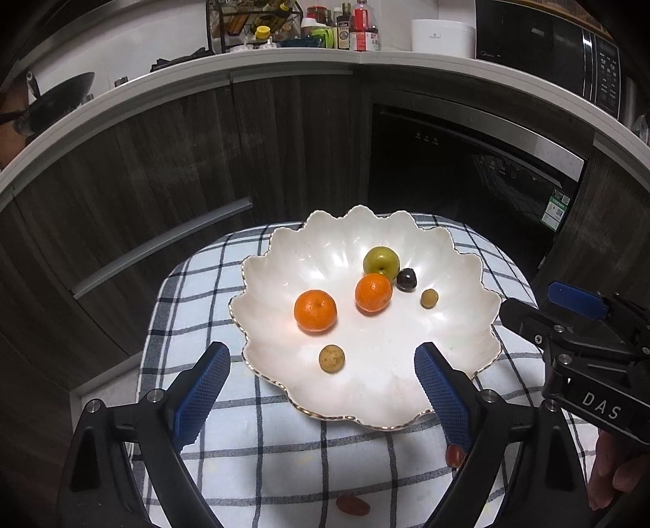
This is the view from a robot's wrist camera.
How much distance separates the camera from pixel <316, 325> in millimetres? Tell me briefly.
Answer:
Pixel <316, 325> sits about 257 millimetres away.
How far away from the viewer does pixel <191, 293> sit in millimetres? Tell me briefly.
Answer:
322 millimetres from the camera.
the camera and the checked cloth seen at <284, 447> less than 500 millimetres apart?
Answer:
Yes.
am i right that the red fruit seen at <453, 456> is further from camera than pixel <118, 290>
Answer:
No.
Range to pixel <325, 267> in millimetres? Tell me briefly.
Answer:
Roughly 334 millimetres from the viewpoint.
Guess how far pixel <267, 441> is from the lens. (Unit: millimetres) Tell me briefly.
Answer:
It's about 195 millimetres away.
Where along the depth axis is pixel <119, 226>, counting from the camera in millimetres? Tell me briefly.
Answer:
It's about 436 millimetres away.
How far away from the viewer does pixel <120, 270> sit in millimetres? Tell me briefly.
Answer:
About 490 millimetres from the camera.
